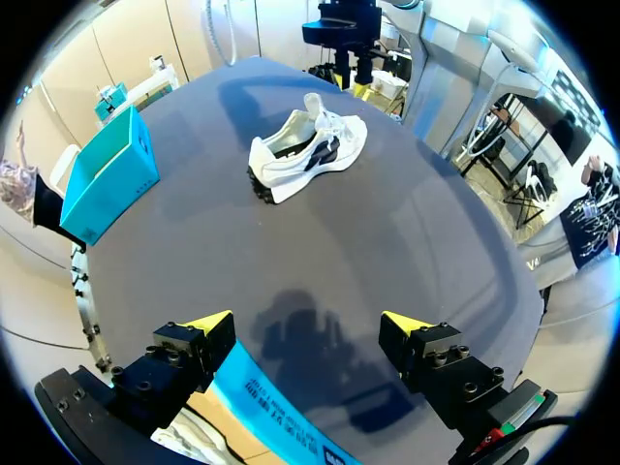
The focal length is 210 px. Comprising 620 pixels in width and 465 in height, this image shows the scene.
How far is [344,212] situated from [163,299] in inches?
15.00

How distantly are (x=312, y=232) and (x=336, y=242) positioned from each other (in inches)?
1.78

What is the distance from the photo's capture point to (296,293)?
0.315 metres

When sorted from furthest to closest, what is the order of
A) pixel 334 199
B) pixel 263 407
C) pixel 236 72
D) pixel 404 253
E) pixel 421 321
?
pixel 236 72 → pixel 334 199 → pixel 404 253 → pixel 421 321 → pixel 263 407

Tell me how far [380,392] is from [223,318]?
309 mm

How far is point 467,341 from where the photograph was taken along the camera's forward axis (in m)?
0.273

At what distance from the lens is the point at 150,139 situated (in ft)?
1.594

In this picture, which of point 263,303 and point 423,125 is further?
point 423,125

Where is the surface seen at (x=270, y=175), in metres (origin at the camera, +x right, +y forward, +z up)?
(-0.061, 0.318, 0.100)

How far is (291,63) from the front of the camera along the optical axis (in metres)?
1.777

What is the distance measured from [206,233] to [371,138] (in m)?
0.443

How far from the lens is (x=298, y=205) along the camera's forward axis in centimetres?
37.7

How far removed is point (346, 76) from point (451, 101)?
0.570 m

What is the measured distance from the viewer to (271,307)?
0.305 m

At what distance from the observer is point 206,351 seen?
0.225ft

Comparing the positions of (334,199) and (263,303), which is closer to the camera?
(263,303)

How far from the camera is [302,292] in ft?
1.037

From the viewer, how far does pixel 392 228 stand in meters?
0.363

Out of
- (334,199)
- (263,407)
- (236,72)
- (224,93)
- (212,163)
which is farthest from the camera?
(236,72)

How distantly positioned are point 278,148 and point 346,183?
15.1 centimetres

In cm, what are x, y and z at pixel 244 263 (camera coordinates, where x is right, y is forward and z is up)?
(-10.7, 33.2, -4.5)

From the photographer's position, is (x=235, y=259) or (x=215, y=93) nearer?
(x=235, y=259)

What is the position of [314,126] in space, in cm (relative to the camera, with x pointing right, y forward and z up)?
(1.1, 35.0, 21.1)
